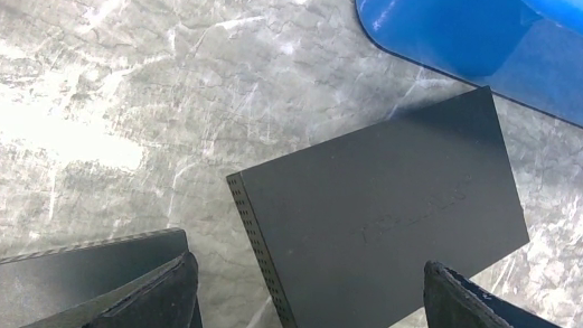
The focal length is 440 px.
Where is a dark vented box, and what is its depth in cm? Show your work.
Location: (346, 216)
Edge pixels: (357, 131), (418, 307)
Size in the image = sqrt((418 - 357)^2 + (307 - 131)^2) = 186 px
Actual size: about 9.7 cm
Depth = focal length * actual size / size in the image = 440 * 9.7 / 186 = 22.9 cm
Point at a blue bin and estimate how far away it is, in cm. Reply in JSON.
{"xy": [513, 18], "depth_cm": 16.8}
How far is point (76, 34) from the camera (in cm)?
18.2
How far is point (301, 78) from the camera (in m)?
0.228
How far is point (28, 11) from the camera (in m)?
0.175
